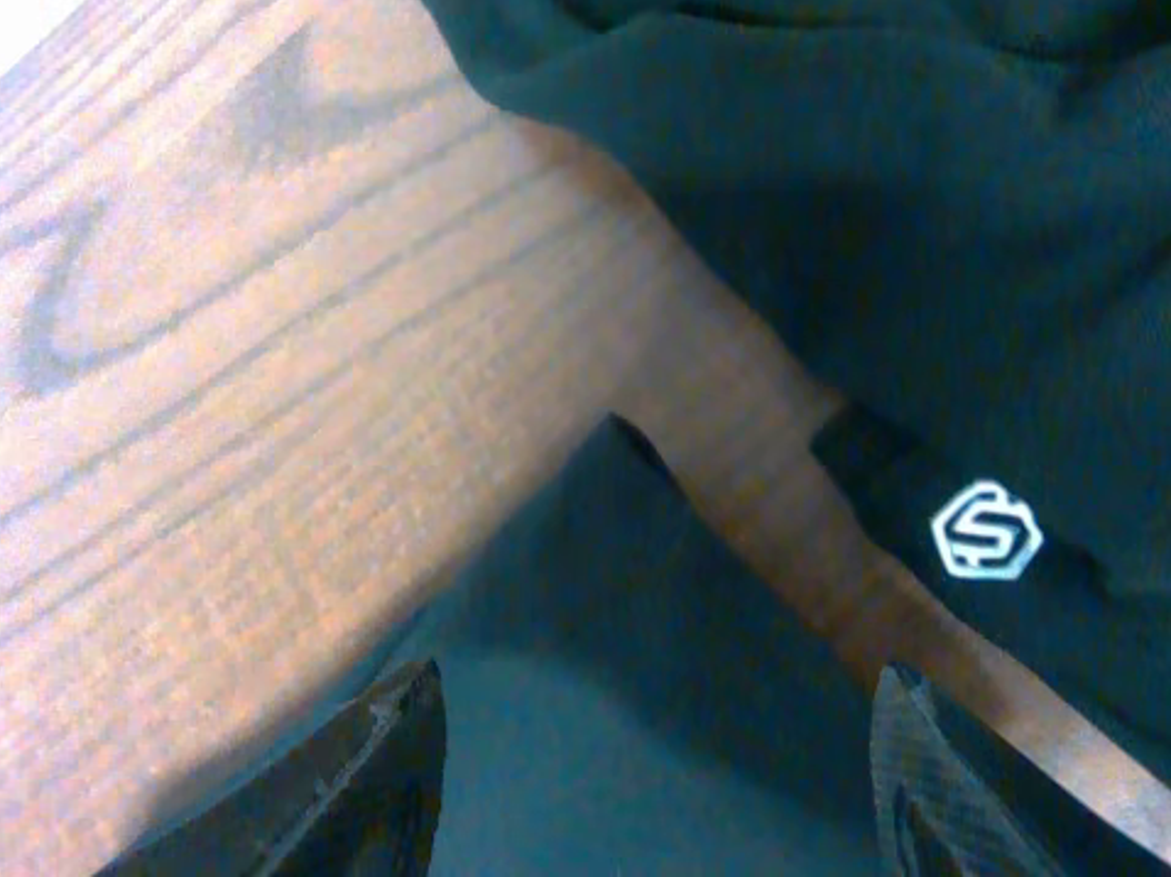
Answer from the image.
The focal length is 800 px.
the small pale round logo physical width: 16 millimeters.
camera range to the black garment at (1066, 207): 119 millimeters.
distance between the black garment at (1066, 207) and the small pale round logo at (986, 523): 50 millimeters.
